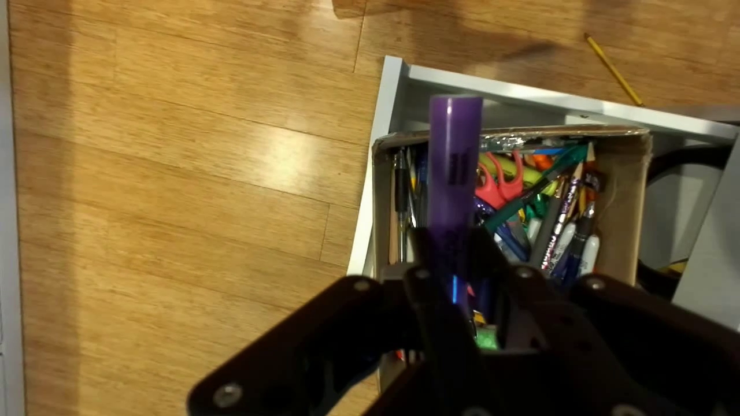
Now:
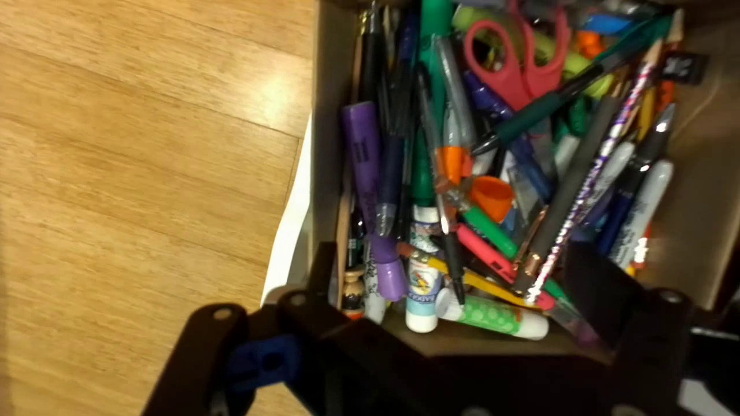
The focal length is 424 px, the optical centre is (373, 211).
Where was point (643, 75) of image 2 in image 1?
[573, 184]
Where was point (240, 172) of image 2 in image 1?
[281, 234]
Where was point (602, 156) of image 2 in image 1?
[556, 233]
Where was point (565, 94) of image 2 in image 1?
[526, 197]
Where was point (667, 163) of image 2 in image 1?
[595, 237]
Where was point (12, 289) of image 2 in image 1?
[84, 348]
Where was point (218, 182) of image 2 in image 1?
[263, 244]
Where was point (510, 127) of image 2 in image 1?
[495, 219]
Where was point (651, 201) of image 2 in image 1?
[590, 261]
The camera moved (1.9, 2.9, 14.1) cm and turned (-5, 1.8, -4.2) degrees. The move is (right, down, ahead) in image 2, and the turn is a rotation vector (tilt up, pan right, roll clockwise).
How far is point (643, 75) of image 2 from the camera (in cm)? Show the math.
Same point in image 1: (573, 184)
Lens distortion: small
With the camera's turn undone = (573, 184) rotated by (5, -1.8, 4.2) degrees = (561, 161)
Parallax in y = 161 - 75 = 86 px
Pixels from centre = 161 - 211 = -50 px
Depth = (focal length * move down - pixels from centre * move ahead) / parallax = (424 * 2.9 - (-50) * 14.1) / 86 = (1229.6 - (-705)) / 86 = 1934.6 / 86 = 22.5 cm
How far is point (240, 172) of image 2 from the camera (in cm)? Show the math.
Same point in image 1: (281, 234)
Lens distortion: small
With the camera's turn undone = (281, 234) rotated by (5, -1.8, 4.2) degrees = (267, 190)
Parallax in x = 267 - 240 = 27 px
Pixels from centre = 267 - 373 = -106 px
Depth = (focal length * move right - pixels from centre * move ahead) / parallax = (424 * 1.9 - (-106) * 14.1) / 27 = (805.6 - (-1494.6)) / 27 = 2300.2 / 27 = 85.2 cm
